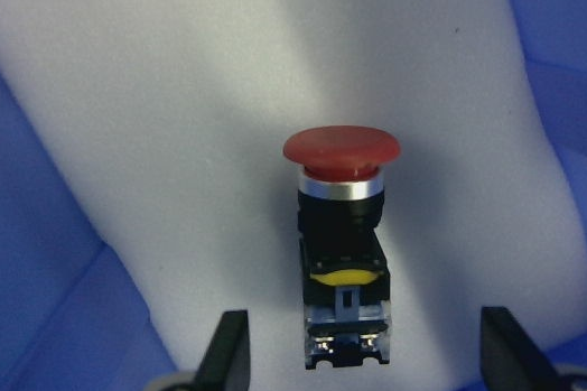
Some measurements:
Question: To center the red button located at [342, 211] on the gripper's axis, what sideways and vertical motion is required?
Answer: 6 mm left, then 35 mm up.

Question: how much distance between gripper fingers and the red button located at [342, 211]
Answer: Roughly 37 mm.

